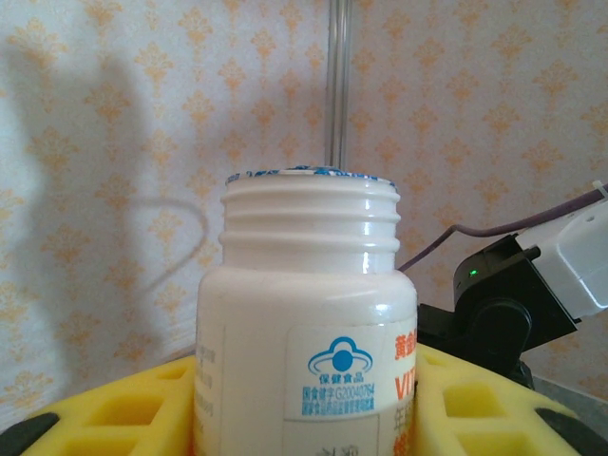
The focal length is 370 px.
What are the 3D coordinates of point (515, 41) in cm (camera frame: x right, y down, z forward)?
(35.6, -30.9, 61.0)

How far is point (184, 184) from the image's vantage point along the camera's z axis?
0.614 m

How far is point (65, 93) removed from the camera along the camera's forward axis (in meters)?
0.467

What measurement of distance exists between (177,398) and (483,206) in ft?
2.358

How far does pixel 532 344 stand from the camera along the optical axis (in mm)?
245

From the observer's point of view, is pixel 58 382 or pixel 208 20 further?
pixel 208 20

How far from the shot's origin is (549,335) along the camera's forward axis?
240 millimetres

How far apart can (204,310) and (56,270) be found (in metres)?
0.529

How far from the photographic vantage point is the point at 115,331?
0.567m

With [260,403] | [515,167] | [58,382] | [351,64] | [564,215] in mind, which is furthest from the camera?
[351,64]

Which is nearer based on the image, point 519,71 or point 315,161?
point 519,71

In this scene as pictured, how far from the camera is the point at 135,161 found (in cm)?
54.7

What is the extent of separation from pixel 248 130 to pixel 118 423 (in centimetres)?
66.3

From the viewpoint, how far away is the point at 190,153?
612 millimetres

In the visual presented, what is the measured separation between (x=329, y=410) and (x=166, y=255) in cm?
60.0

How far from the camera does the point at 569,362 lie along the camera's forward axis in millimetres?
632

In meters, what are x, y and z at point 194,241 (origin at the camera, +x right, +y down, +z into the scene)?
(-0.182, 0.022, 0.647)

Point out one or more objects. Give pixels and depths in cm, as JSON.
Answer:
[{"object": "bottle", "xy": [310, 313], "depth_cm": 5.5}]
